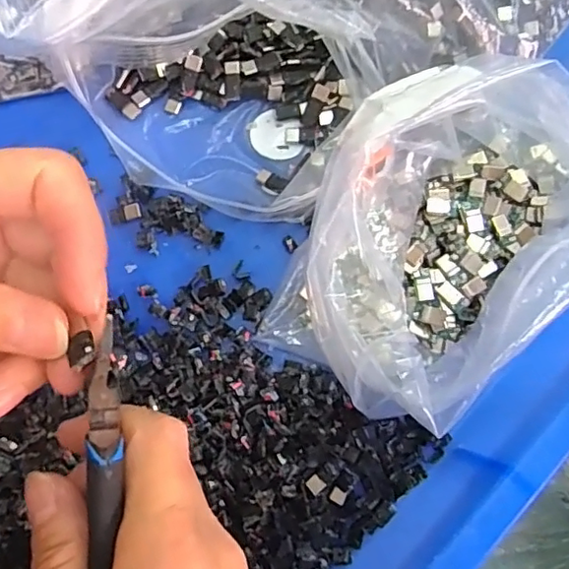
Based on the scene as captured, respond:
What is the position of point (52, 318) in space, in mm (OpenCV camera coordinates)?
(-66, 10, 169)

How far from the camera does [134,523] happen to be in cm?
16.8

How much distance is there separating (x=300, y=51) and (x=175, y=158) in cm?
8.8

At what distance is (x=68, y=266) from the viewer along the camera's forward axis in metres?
0.170

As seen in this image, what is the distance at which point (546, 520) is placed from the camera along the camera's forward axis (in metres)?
0.274

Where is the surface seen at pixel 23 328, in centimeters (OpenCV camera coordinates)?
(-7.4, 1.2, 16.9)

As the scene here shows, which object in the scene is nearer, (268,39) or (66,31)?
(66,31)

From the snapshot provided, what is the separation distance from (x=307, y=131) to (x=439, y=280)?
0.104 meters

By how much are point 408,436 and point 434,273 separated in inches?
3.12

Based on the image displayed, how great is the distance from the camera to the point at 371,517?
0.901 feet

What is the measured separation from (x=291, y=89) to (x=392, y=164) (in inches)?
3.02

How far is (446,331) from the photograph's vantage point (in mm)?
280

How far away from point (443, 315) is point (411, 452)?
0.217 ft

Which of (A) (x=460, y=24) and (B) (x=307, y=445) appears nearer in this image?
(B) (x=307, y=445)

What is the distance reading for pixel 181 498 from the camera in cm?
17.4

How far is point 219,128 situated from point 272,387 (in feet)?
0.456

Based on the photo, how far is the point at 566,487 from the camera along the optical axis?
27.7cm

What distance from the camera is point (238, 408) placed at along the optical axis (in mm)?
275

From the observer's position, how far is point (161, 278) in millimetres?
298

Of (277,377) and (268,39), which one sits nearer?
(277,377)

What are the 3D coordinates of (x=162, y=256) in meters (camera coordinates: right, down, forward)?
(-0.062, -0.014, 0.302)
